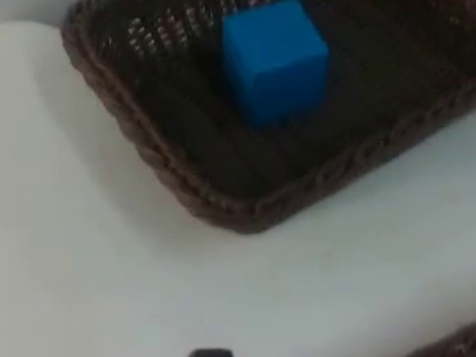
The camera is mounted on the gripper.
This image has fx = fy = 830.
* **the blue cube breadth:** 0.07 metres
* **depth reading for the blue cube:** 0.48 metres
